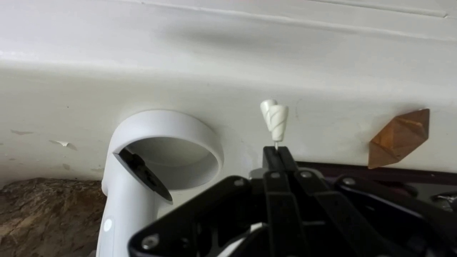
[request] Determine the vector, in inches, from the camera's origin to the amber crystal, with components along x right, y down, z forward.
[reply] (5.5, 0.3, 8.6)
